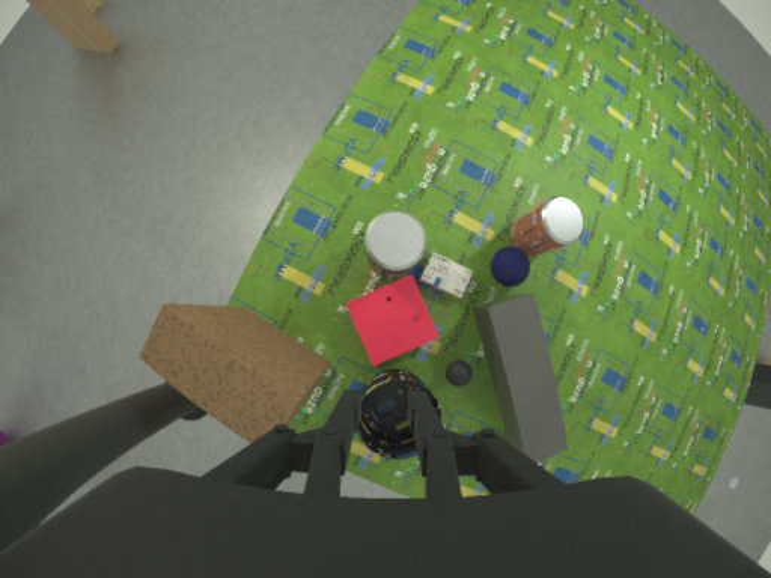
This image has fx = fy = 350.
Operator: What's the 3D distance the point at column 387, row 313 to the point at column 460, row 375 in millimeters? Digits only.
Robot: 134
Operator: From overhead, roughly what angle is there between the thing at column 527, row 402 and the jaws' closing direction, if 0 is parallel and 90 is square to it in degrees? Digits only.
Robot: 72
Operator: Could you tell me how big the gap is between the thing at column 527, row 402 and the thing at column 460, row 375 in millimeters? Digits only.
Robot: 31
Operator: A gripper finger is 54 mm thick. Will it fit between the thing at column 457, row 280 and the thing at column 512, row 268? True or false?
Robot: false
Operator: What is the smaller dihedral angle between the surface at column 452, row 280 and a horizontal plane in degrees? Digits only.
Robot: 0
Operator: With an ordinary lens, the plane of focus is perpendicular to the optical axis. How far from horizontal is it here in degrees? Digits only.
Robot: 4
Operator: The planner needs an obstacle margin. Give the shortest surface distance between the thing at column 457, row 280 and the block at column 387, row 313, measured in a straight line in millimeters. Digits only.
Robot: 11
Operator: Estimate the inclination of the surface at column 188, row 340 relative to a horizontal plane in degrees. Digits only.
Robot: 0
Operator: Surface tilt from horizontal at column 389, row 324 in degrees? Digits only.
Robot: 0
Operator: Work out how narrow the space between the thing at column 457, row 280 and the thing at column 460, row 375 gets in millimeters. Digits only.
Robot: 90
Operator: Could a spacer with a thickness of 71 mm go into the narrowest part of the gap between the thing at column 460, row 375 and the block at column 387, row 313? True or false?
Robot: false
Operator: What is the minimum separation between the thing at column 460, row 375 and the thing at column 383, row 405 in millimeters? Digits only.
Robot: 31
